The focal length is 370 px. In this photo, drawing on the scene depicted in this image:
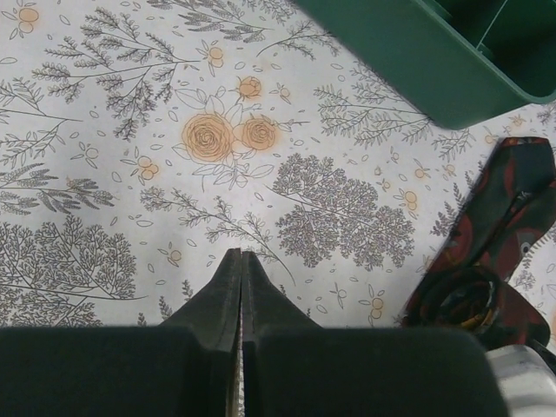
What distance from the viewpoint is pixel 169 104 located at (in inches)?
10.97

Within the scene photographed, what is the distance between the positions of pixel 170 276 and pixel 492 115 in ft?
0.913

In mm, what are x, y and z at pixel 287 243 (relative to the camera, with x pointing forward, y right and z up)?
(289, 7, -27)

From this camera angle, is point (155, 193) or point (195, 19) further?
point (195, 19)

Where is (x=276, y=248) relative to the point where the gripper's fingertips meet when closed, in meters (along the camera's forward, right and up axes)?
(0.137, 0.012, -0.010)

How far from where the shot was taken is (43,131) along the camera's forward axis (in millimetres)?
248

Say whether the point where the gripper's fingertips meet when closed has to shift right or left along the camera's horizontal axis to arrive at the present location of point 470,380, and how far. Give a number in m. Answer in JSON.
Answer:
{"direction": "right", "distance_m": 0.030}

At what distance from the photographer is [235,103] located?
295 mm

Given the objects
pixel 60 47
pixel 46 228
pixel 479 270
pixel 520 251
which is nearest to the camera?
pixel 46 228

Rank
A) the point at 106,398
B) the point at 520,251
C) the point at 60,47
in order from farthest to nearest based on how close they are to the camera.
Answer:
the point at 520,251, the point at 60,47, the point at 106,398

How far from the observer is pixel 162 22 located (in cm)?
28.8

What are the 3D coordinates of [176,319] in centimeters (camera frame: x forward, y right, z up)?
(8.1, -2.3, -2.5)

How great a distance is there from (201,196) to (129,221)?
0.178 ft

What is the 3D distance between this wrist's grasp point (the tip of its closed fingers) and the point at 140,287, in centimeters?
13.6

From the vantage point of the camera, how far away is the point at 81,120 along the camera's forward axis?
0.844ft

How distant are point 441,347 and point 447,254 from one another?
31.7 centimetres

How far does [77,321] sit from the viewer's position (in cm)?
23.6

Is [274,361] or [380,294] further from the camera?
[380,294]

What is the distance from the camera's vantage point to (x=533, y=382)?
0.122m

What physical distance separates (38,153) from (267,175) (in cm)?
16.4

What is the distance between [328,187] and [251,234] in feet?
0.248

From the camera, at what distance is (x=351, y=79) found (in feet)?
1.088

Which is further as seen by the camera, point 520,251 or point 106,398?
point 520,251

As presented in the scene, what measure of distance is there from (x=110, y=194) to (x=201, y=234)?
0.229 ft

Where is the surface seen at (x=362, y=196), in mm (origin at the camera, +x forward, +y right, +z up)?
(315, 69, 10)

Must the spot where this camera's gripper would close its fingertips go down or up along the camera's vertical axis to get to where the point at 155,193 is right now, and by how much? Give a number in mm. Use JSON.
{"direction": "up", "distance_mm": 31}

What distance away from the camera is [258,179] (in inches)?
11.42
